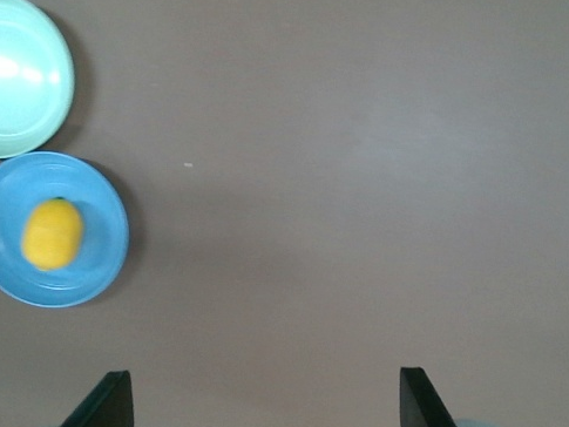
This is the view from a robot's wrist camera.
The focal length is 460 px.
Is there a lemon in view? Reply YES or NO. Answer: YES
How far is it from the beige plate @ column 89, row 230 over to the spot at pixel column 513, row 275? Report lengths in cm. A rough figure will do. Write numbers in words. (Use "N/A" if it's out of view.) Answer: N/A
Tell me the distance from the viewpoint to the spot at pixel column 331, row 249. Report lengths in cm. A rough figure will do. Write numbers in words. Answer: fifty-nine centimetres
How far is the blue plate @ column 100, row 264 from me, looking through this camera? Report lengths in cm. A rough figure will do. Write numbers in words. (Use "N/A" if it's out of view.) Answer: fifty-nine centimetres
